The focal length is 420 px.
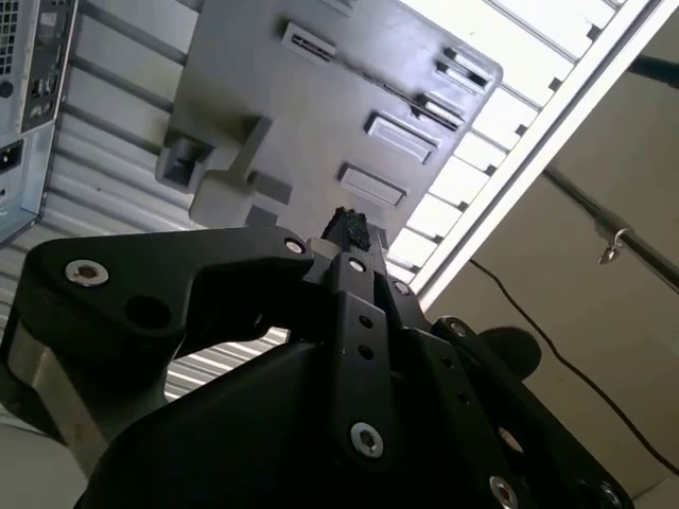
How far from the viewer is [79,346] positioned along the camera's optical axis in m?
0.065

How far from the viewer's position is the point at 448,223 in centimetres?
39.1

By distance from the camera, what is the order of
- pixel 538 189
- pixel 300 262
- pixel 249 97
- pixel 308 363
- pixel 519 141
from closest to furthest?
pixel 308 363 < pixel 300 262 < pixel 249 97 < pixel 519 141 < pixel 538 189

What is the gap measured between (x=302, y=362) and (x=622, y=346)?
6.315 feet

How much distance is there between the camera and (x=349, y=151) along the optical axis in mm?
345

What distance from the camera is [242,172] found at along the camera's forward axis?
238 millimetres

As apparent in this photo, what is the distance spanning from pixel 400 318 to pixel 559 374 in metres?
1.881

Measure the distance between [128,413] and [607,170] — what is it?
1.424m

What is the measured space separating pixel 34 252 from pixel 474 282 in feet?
4.751

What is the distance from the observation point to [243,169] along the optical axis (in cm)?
24.2

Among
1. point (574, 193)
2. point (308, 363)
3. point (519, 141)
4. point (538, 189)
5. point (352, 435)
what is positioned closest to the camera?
point (352, 435)

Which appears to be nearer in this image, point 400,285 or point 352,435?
point 352,435

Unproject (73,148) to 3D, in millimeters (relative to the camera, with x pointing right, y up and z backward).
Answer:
(-223, 88, -351)

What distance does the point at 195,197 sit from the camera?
220mm

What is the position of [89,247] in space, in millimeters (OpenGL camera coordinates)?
(-45, 1, -75)

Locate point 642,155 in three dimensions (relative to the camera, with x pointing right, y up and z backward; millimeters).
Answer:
(863, 279, -1179)

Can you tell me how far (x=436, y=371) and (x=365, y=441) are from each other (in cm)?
2.7

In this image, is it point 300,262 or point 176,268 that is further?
point 300,262

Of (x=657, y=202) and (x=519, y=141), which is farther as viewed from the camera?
(x=657, y=202)

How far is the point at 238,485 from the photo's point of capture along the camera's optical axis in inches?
2.17

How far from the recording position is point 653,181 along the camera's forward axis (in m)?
1.223

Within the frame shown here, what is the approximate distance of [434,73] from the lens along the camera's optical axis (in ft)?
1.027

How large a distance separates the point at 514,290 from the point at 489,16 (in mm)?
1283
